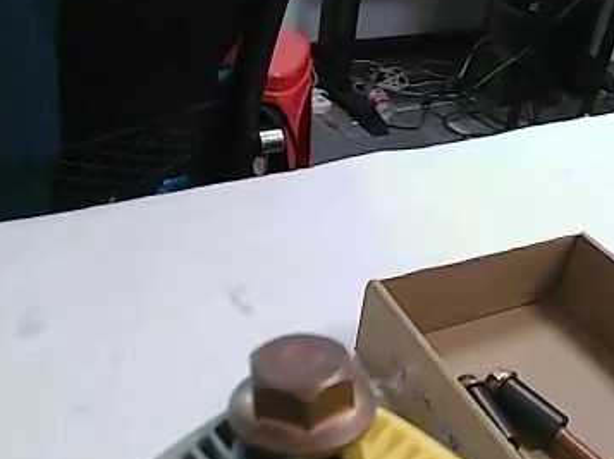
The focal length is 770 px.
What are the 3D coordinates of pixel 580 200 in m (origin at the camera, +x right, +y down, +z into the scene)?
(0.214, -0.023, 0.599)

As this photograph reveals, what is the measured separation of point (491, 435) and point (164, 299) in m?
0.206

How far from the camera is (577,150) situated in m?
0.665

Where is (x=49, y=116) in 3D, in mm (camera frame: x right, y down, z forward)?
(-174, -77, 539)

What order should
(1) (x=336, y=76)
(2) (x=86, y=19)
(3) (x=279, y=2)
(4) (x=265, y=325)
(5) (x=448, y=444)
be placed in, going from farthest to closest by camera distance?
(1) (x=336, y=76) → (3) (x=279, y=2) → (2) (x=86, y=19) → (4) (x=265, y=325) → (5) (x=448, y=444)

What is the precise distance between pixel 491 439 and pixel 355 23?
2435 millimetres

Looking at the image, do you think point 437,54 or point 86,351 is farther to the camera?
point 437,54

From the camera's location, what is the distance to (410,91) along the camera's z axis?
2.626 m

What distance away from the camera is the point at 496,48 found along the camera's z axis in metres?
2.737

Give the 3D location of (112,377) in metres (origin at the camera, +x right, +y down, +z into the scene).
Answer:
(-0.098, 0.075, 0.395)

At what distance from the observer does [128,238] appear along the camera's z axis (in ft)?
1.612

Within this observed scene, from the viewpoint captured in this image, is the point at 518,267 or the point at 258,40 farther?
the point at 258,40

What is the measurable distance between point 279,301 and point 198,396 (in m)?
0.084

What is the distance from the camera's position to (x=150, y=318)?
0.432 metres

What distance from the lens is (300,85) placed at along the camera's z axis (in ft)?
4.722

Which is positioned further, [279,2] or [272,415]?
[279,2]

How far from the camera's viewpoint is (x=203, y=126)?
2.603 feet

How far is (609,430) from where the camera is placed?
398 millimetres

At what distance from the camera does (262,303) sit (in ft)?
1.466

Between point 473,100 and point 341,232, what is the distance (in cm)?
221.9

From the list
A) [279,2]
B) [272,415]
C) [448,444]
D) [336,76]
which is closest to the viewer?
[272,415]

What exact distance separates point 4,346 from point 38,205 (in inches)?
7.13

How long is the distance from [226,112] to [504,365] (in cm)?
46.8
